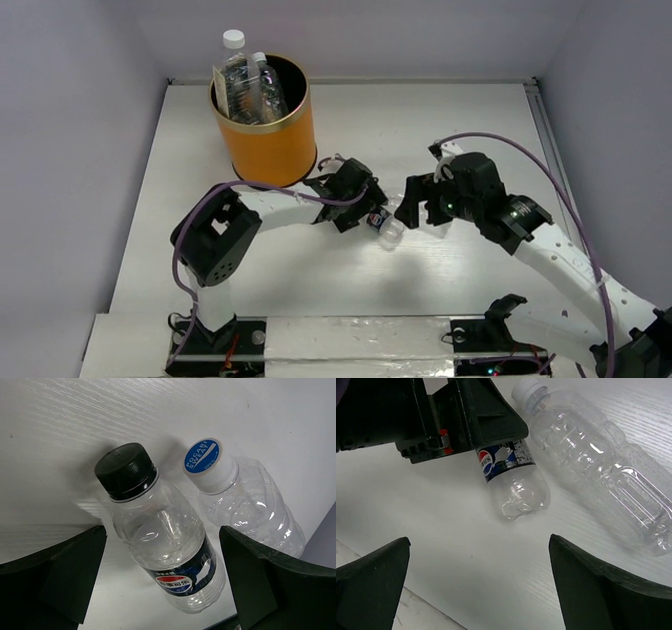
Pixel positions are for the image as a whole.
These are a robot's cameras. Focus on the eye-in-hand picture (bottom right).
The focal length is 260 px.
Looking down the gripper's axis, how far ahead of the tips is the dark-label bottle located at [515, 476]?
Approx. 9.9 cm.
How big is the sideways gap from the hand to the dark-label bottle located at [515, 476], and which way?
Right by 3.1 cm.
